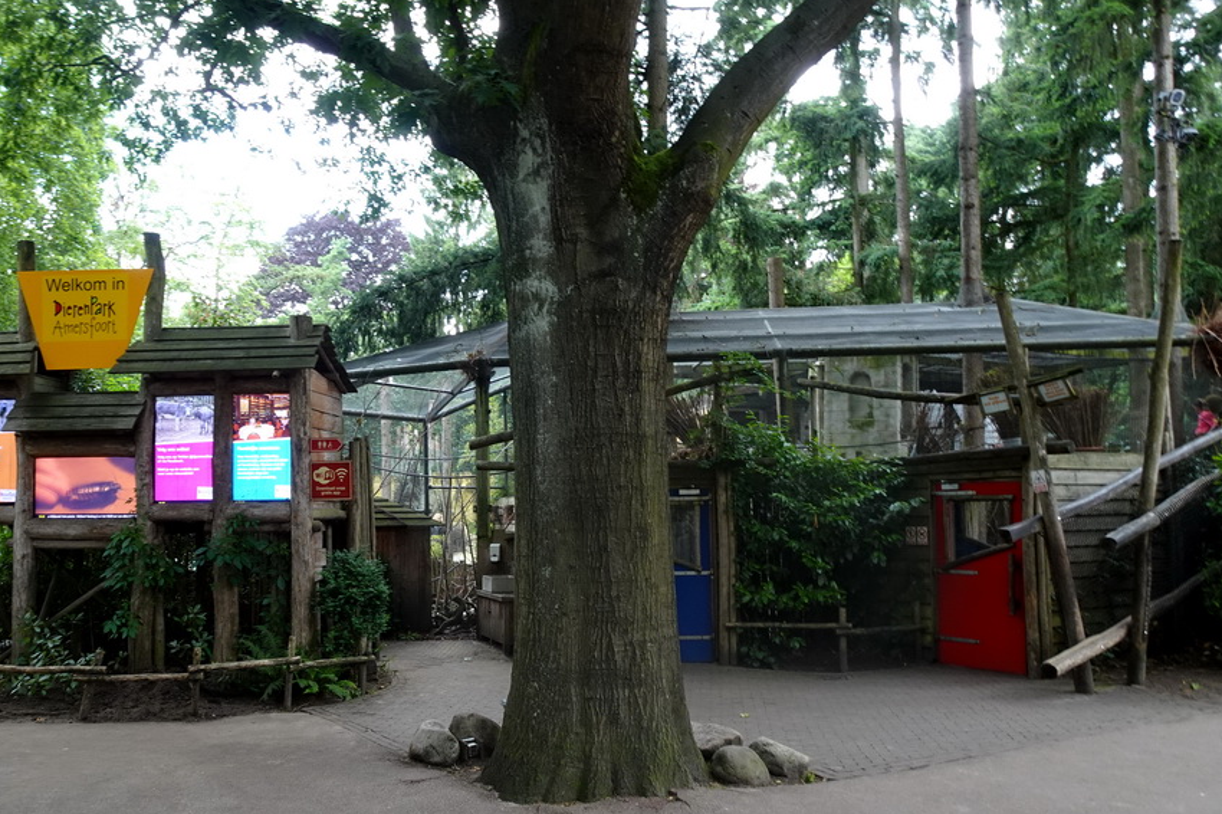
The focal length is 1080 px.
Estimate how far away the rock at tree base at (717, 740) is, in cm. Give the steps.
Opposite edges: (695, 741), (743, 741)
Physical span ≈ 35.3 cm
Span in the image = 743 − 695 = 48 px
Distance = focal length × physical span ÷ span in the image = 1080 × 35.3 ÷ 48 = 794.2 cm
